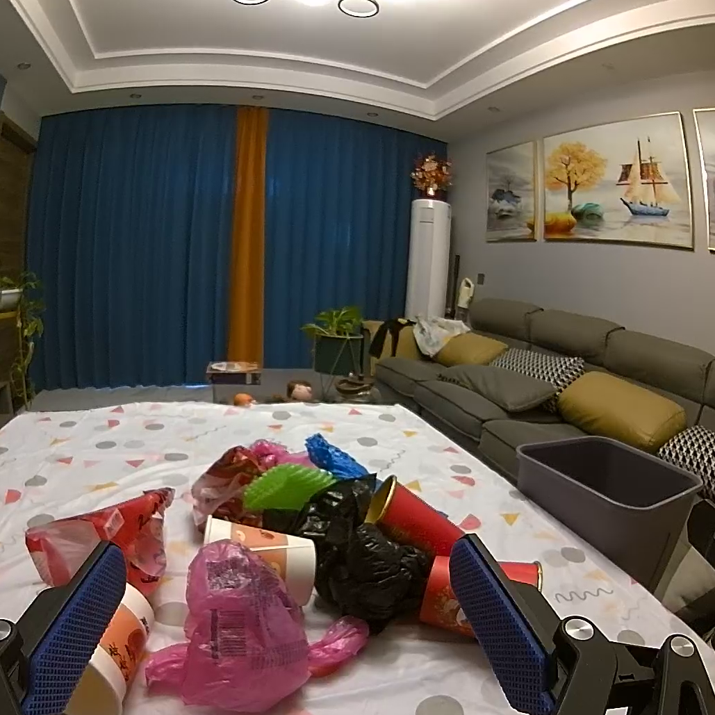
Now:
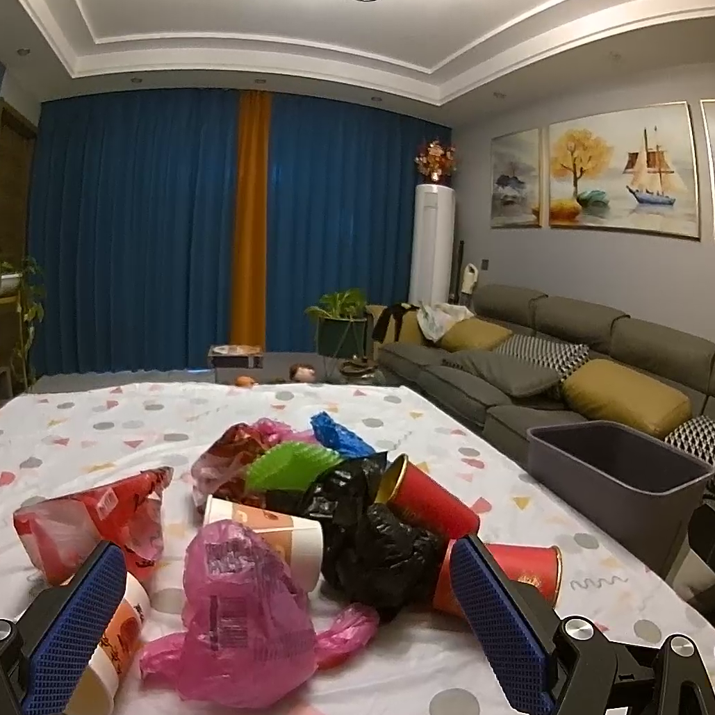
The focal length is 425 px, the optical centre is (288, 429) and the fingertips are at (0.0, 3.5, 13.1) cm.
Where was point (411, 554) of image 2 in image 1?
[398, 570]
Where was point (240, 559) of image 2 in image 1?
[238, 575]
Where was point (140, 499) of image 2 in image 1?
[144, 519]
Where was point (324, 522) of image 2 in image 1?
[317, 540]
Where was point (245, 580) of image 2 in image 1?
[243, 594]
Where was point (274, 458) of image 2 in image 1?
[270, 480]
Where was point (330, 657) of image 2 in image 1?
[322, 666]
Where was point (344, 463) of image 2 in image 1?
[337, 483]
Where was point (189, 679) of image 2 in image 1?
[191, 686]
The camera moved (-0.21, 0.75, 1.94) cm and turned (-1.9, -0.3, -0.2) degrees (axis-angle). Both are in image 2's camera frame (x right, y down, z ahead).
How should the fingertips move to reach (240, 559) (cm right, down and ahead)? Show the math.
In image 1: (238, 575)
Lens distortion: small
Without the rotation = (238, 575) rotated by (1.9, 0.3, 0.2) degrees = (240, 559)
Shift in x = 240 - 240 = 0 px, too small to triangulate
Depth by eye ~ 21.3 cm
Right of the camera ~ -2.5 cm
Down from the camera ~ 6.7 cm
Offset = (right, down, depth) - fingertips = (-2.5, 6.7, 21.3) - (0.0, 3.5, 13.1) = (-2.5, 3.2, 8.2) cm
Would closing now pinch that exact spot? no
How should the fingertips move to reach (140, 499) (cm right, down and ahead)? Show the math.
In image 1: (144, 519)
Lens distortion: small
Without the rotation = (144, 519) rotated by (1.9, 0.3, 0.2) degrees = (147, 504)
Shift in x = 147 - 140 = 7 px, too small to triangulate
Depth by eye ~ 29.3 cm
Right of the camera ~ -10.8 cm
Down from the camera ~ 5.1 cm
Offset = (right, down, depth) - fingertips = (-10.8, 5.1, 29.3) - (0.0, 3.5, 13.1) = (-10.8, 1.6, 16.2) cm
Would closing now pinch that exact spot? no
